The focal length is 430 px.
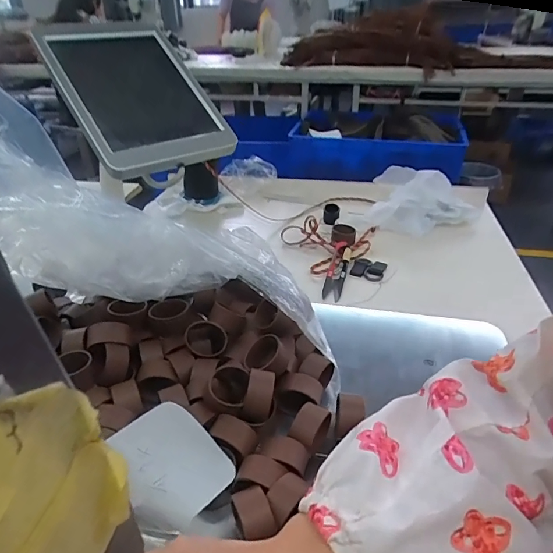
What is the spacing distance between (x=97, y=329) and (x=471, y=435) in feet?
0.896

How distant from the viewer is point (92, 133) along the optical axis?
40.7cm

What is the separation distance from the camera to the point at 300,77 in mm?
2409

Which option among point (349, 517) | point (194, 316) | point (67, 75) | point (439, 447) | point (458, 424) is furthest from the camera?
point (67, 75)

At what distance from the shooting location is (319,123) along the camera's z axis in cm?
215.7

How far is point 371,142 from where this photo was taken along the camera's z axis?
1.912 m

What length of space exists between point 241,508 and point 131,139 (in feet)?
1.148

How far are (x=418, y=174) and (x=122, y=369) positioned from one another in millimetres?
493

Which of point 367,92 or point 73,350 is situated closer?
point 73,350

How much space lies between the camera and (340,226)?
1.952 feet

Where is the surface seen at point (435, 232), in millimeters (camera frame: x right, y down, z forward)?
(226, -63, 606)

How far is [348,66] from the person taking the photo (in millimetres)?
2305

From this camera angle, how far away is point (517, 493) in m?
0.221

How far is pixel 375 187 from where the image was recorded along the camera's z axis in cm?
69.3

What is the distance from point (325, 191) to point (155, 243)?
424 millimetres

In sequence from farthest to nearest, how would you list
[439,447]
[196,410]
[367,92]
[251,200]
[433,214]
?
[367,92]
[251,200]
[433,214]
[196,410]
[439,447]

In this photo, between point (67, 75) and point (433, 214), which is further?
point (433, 214)

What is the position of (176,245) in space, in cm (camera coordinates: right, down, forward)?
(-8.2, -2.5, 35.0)

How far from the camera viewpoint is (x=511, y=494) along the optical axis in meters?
0.222

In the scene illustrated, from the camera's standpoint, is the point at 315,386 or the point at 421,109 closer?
the point at 315,386

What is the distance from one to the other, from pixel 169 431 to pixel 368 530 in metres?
0.148

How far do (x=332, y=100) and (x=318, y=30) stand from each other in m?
0.385

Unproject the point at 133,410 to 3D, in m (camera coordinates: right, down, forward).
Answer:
(-0.102, 0.095, 0.304)
